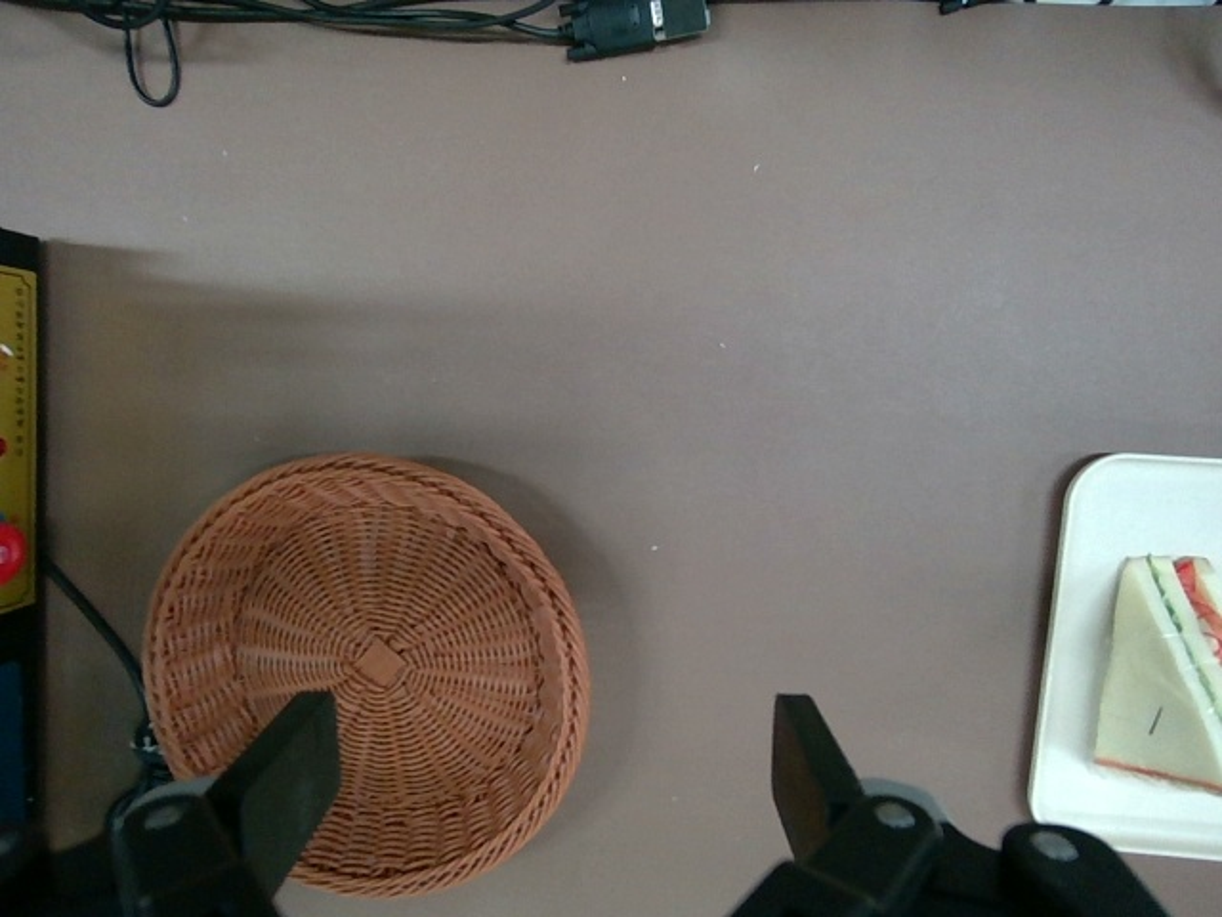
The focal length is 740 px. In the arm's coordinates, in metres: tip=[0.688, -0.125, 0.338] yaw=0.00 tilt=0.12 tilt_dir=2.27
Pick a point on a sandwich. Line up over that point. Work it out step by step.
Sandwich: pixel (1159, 707)
Spot straight below the gripper: (635, 509)
Gap right in the picture: about 0.311 m
Gap up in the picture: about -0.114 m
Picture right, in the arm's axes = (cos(yaw), sin(yaw)) = (cos(0.00), sin(0.00)) = (1.000, 0.000)
Picture up, in the arm's axes = (-sin(yaw), cos(yaw)) = (0.000, 1.000)
Move = gap right * picture right + gap up * picture up = 0.311 * (1.000, 0.000) + (-0.114) * (0.000, 1.000) = (0.311, -0.114) m
New position = tip + move = (0.688, -0.125) + (0.311, -0.114) = (0.999, -0.239) m
Distance to move = sqrt(0.311^2 + (-0.114)^2) = 0.331 m
Already lined up (within 0.02 m)? 0.331 >= 0.02, so no
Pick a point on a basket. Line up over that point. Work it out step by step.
Basket: pixel (363, 577)
Spot straight below the gripper: (635, 509)
Gap right in the picture: about -0.182 m
Gap up in the picture: about -0.043 m
Picture right, in the arm's axes = (cos(yaw), sin(yaw)) = (cos(0.00), sin(0.00)) = (1.000, 0.000)
Picture up, in the arm's axes = (-sin(yaw), cos(yaw)) = (0.000, 1.000)
Move = gap right * picture right + gap up * picture up = -0.182 * (1.000, 0.000) + (-0.043) * (0.000, 1.000) = (-0.182, -0.043) m
New position = tip + move = (0.688, -0.125) + (-0.182, -0.043) = (0.506, -0.168) m
Distance to move = sqrt((-0.182)^2 + (-0.043)^2) = 0.187 m
Already lined up (within 0.02 m)? 0.187 >= 0.02, so no
